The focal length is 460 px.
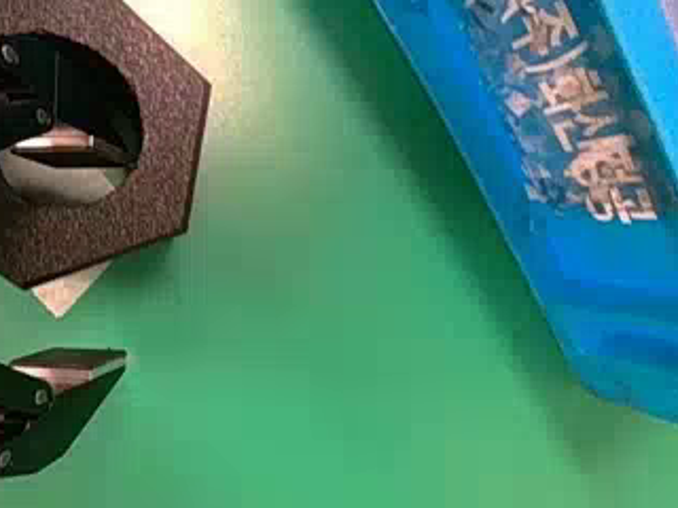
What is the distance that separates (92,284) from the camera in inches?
7.14

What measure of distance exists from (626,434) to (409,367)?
0.180 metres

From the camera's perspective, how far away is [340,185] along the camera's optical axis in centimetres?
22.4

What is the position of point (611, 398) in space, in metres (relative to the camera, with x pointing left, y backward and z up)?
(-0.156, -0.266, -0.083)

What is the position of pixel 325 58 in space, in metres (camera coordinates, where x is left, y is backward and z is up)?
(0.007, -0.219, 0.094)

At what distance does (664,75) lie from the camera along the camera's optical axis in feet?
0.488

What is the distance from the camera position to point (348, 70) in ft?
0.735

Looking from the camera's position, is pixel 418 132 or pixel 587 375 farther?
pixel 587 375

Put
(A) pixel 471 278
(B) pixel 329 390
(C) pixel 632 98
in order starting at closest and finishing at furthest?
(C) pixel 632 98 < (B) pixel 329 390 < (A) pixel 471 278

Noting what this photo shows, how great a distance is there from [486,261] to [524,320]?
0.046 m

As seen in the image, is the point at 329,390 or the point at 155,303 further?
the point at 329,390

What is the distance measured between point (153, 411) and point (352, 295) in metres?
0.105

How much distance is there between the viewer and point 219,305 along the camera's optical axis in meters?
0.202

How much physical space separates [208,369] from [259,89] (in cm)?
12.8

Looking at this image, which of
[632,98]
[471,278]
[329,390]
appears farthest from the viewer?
[471,278]

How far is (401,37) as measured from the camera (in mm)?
209

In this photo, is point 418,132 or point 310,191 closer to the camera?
point 310,191

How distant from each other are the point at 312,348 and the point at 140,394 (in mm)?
79

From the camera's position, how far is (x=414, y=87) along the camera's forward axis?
0.239 m

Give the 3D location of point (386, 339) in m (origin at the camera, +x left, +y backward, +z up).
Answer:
(-0.024, -0.236, -0.044)

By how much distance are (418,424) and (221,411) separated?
0.106 meters

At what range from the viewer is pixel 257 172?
20.7 cm

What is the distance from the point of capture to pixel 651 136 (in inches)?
6.83
